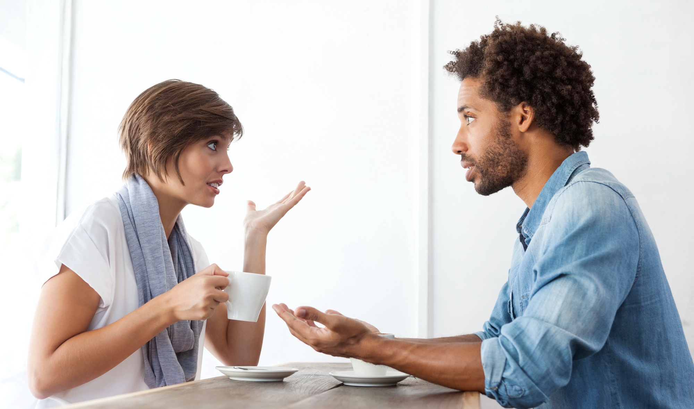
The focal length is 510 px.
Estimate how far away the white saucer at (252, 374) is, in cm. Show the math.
Opposite edges: (218, 369), (298, 369)
Actual span ≈ 16.7 cm
Span in pixels = 298 - 218 = 80 px
Depth = focal length × actual span / span in pixels = 510 × 16.7 / 80 = 106.5 cm
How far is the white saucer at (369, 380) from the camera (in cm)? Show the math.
Opposite edges: (329, 374), (409, 374)
Actual span ≈ 16.2 cm
Span in pixels = 409 - 329 = 80 px
Depth = focal length × actual span / span in pixels = 510 × 16.2 / 80 = 103.3 cm
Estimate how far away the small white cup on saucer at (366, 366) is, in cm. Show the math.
Opposite edges: (393, 334), (355, 374)
Actual span ≈ 11.5 cm
Span in pixels = √((393 - 355)² + (374 - 334)²) = 55 px
Depth = focal length × actual span / span in pixels = 510 × 11.5 / 55 = 106.6 cm
